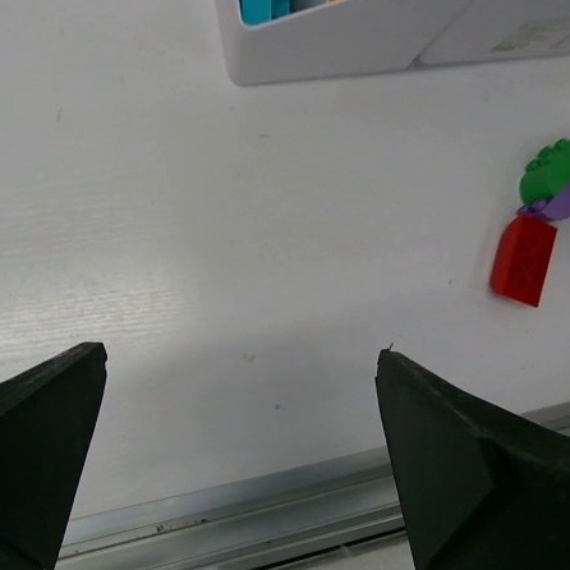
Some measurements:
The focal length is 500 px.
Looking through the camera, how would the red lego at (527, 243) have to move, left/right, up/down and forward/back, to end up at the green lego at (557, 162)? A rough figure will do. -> 1 in right, 2 in up and 0 in back
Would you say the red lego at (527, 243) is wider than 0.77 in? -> Yes
